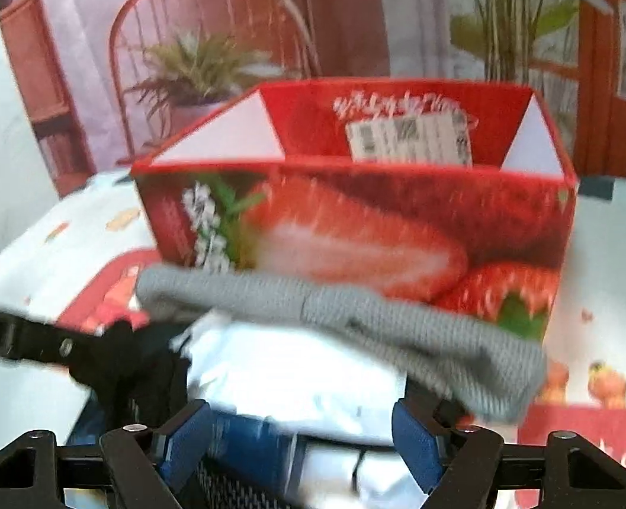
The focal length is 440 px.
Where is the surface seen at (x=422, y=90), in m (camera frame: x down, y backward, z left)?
(-0.168, -0.423, -0.110)

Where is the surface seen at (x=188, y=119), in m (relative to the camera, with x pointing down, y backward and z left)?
(-0.250, -0.768, 0.225)

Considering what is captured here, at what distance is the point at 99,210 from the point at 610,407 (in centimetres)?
63.2

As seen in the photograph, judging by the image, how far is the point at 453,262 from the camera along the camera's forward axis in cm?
26.8

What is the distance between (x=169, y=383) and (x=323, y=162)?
6.00 inches

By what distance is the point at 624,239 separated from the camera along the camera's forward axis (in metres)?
0.371

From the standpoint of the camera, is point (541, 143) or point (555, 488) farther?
point (541, 143)

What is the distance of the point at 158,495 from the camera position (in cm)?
6.4

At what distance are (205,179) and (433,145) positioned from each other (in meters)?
0.259

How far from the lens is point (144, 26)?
2.219ft

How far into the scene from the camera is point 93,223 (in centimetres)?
55.0

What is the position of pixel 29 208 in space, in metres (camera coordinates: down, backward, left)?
(-0.155, -1.115, 0.827)

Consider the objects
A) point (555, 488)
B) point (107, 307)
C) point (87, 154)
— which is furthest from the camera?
point (87, 154)

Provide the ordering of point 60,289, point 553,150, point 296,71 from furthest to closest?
point 296,71 > point 60,289 > point 553,150

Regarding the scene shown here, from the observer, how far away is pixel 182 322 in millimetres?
305

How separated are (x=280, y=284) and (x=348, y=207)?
7.1 centimetres

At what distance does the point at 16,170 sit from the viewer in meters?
1.054

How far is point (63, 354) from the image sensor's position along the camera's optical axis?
175 mm

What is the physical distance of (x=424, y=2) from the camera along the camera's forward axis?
54.1cm

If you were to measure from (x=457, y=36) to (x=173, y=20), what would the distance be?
1.490 feet

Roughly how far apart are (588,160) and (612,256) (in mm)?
299

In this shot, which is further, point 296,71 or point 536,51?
point 296,71

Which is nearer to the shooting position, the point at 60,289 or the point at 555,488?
the point at 555,488
